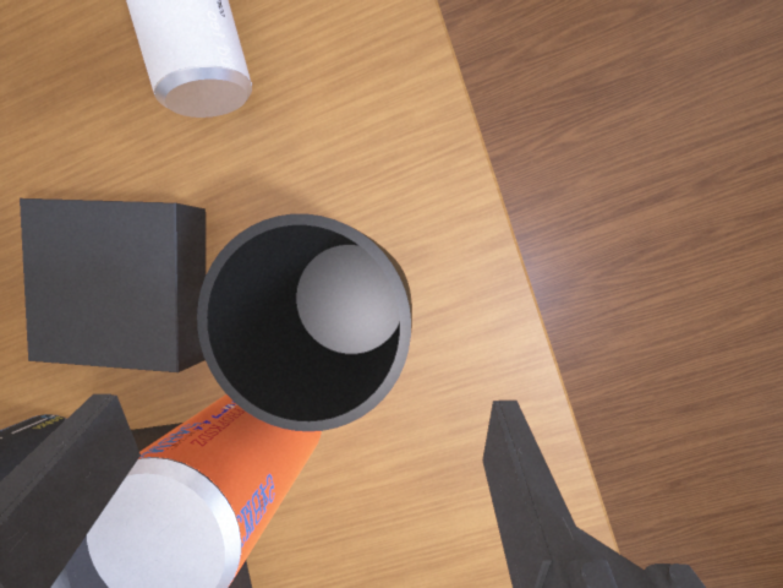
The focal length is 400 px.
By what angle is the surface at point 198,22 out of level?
39 degrees
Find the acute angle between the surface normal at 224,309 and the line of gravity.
88 degrees
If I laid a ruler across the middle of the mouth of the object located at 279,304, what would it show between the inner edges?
81 mm
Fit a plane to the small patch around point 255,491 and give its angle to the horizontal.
90 degrees
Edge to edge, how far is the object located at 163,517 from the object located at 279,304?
21 mm
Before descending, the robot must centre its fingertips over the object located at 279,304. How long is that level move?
28 mm
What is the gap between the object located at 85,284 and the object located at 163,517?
30 mm
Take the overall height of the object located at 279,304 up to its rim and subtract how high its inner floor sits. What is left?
92 mm
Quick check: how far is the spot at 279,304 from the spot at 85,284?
125 mm
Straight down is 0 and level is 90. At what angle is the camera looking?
8 degrees
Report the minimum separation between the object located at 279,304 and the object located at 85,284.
60 mm
